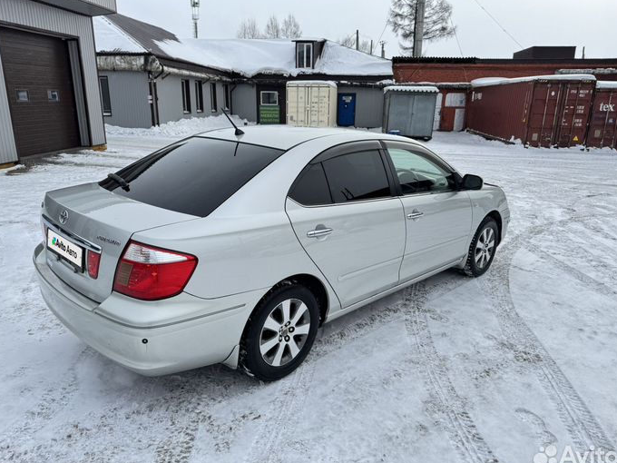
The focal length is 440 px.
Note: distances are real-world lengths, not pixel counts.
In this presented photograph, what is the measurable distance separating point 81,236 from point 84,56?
41.1ft

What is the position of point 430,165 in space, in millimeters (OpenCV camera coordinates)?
(1140, -615, 4155)

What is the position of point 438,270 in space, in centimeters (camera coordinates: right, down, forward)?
(124, 38, 423)

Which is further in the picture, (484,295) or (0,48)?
(0,48)

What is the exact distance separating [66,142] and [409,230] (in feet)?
41.3

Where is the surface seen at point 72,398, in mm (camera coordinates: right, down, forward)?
(-1444, 1022, 2679)

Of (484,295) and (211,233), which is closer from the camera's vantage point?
(211,233)

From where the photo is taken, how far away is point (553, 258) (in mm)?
5505

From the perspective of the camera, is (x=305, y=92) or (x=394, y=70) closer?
(x=305, y=92)

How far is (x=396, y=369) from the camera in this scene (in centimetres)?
311

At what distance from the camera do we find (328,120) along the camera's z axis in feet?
75.7

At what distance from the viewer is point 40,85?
1158 cm

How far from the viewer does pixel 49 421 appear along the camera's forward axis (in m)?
2.49

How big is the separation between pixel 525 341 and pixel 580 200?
6966 millimetres

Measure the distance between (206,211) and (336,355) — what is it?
149 centimetres

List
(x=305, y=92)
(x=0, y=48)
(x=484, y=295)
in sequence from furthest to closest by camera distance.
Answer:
(x=305, y=92) > (x=0, y=48) > (x=484, y=295)

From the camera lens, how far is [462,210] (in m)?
4.22

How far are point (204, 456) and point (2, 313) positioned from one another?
8.21ft

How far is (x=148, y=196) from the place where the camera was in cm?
279

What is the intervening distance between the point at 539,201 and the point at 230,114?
24535 millimetres

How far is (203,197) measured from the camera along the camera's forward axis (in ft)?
8.78

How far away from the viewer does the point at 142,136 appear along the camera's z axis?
765 inches

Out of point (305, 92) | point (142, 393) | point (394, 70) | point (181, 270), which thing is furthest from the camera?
point (394, 70)
